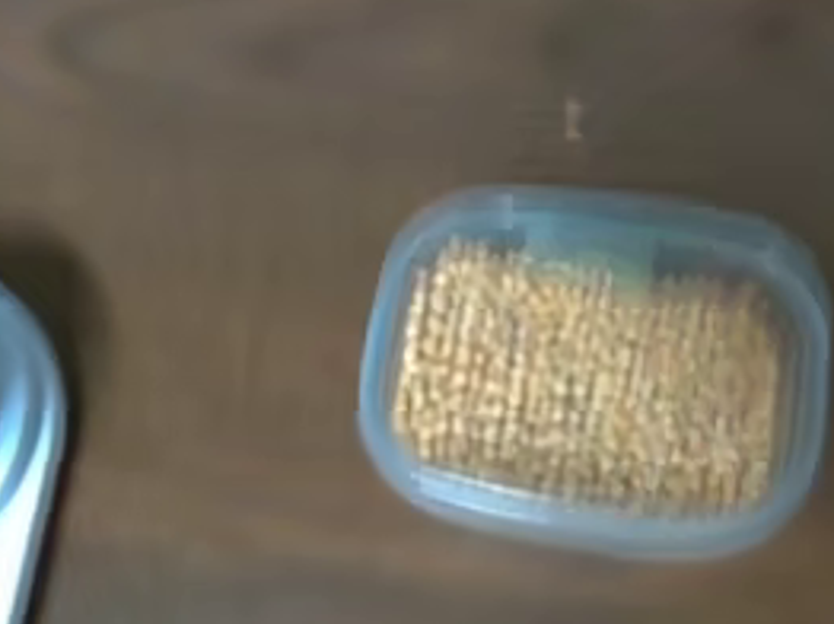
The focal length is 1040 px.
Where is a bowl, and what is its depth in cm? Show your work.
Position in the image: (647, 237)
Endpoints: (367, 332), (826, 408)
Size in pixels = √((826 - 367)² + (408 - 332)²) = 465 px
Physical size ≈ 16.3 cm
Depth = focal length · physical size / size in pixels = 1040 · 16.3 / 465 = 36.5 cm
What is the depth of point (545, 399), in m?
0.387
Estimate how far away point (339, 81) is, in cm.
48.9
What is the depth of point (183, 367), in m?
0.457
